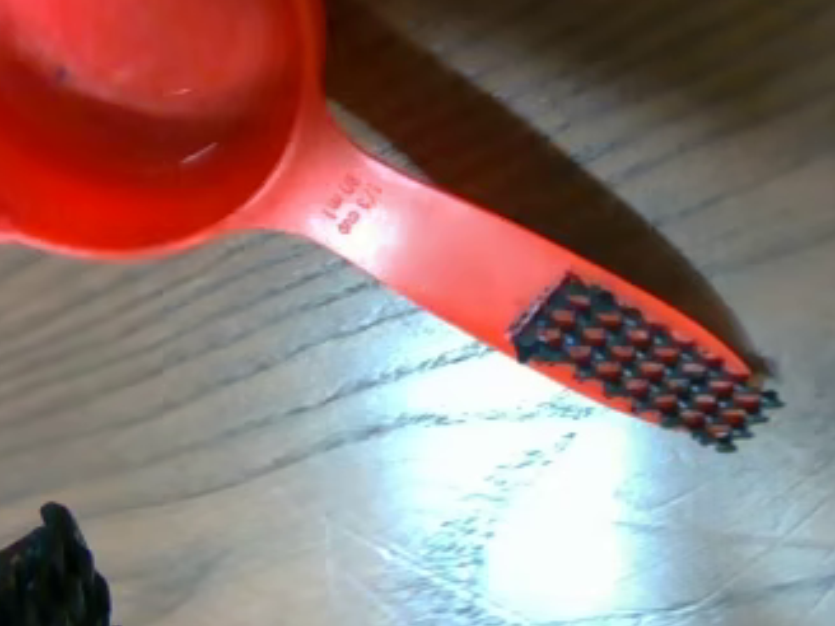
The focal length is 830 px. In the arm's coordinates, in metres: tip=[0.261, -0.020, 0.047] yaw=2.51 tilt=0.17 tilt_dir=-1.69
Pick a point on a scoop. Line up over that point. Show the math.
Scoop: at (72, 8)
Spot straight below the gripper: (510, 361)
Error right in the picture ≈ -0.072 m
Error up in the picture ≈ 0.064 m
Picture right, in the arm's axes = (cos(yaw), sin(yaw)) = (cos(2.51), sin(2.51)) = (-0.807, 0.590)
Picture up, in the arm's axes = (-sin(yaw), cos(yaw)) = (-0.590, -0.807)
Move = error right × picture right + error up × picture up = -0.072 × (-0.807, 0.590) + 0.064 × (-0.590, -0.807) = (0.020, -0.094) m
Goal = tip + move = (0.261, -0.020) + (0.020, -0.094) = (0.281, -0.114) m
Distance to move = √(0.020² + (-0.094)²) = 0.096 m
Lined up already (within 0.02 m)? 0.096 ≥ 0.02, so no
